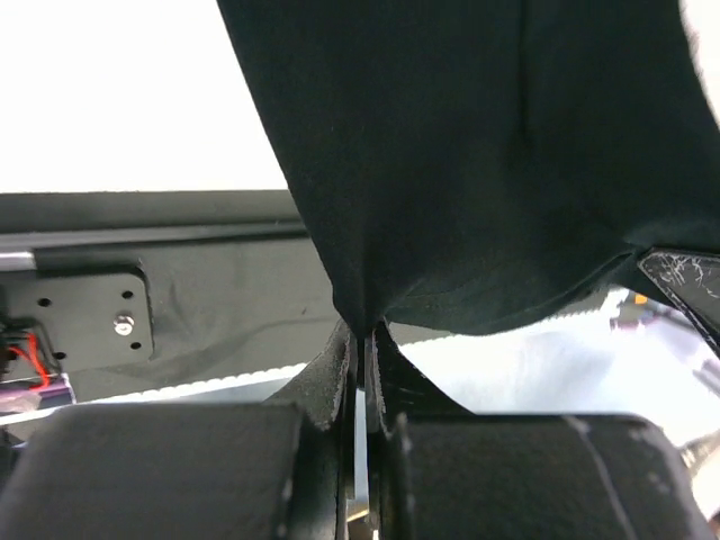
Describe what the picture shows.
A close-up from a gripper pinching the corner of a piece of black fabric, with a white surface, a dark grey strip and a blurry background behind it.
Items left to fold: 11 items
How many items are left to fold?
There are 11 items left to fold.
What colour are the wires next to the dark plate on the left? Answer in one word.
Red
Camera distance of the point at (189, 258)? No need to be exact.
Approx. 0.27 m.
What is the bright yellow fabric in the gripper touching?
The fabric is black, not yellow; the gripper's tips are touching it.
